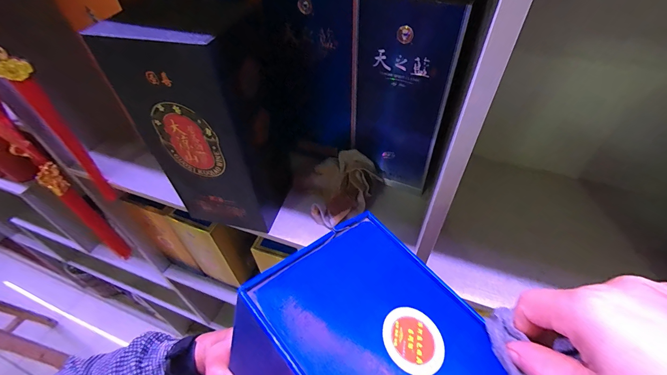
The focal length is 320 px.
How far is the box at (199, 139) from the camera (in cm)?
43.4
